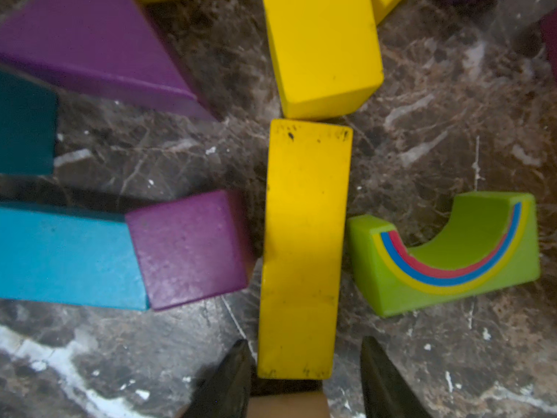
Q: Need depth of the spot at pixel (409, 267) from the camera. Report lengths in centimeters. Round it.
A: 8 cm.
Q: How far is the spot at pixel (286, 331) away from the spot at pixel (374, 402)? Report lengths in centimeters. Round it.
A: 4 cm.
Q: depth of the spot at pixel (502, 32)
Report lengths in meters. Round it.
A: 0.09 m.
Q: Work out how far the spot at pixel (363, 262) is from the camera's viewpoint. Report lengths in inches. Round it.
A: 3 in.
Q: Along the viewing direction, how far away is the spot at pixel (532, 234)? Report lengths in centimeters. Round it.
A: 7 cm.
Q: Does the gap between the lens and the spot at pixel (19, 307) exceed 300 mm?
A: No.
